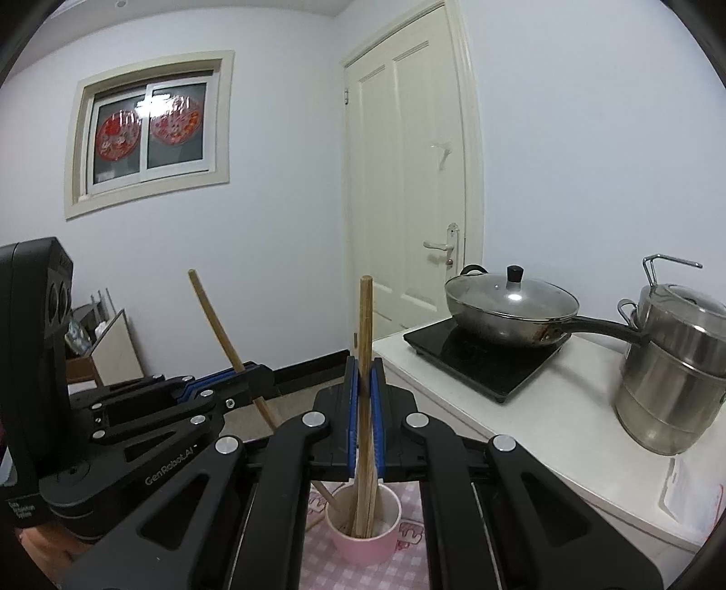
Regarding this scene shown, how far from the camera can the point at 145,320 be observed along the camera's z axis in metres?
1.225

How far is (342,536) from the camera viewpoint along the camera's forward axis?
19.8cm

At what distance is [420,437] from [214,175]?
1.582m

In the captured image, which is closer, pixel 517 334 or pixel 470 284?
pixel 517 334

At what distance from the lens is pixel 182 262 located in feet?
4.211

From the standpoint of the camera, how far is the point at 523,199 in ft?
2.307

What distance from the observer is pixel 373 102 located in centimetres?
118.9

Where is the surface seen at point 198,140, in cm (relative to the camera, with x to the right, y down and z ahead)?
(-91.4, -87.5, 120.4)

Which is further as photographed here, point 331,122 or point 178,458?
point 331,122

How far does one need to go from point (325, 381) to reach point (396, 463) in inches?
71.41

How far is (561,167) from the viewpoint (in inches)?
22.22

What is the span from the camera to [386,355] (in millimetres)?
621

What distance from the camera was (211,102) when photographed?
1.159m

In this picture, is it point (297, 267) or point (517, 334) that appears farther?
point (297, 267)

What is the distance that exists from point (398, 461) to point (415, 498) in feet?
1.219

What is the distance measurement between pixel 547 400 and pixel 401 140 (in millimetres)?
1139

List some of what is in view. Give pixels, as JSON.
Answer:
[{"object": "pink cup", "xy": [365, 542]}, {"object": "window", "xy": [149, 136]}]

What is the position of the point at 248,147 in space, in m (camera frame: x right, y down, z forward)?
(-0.620, -0.813, 1.294)
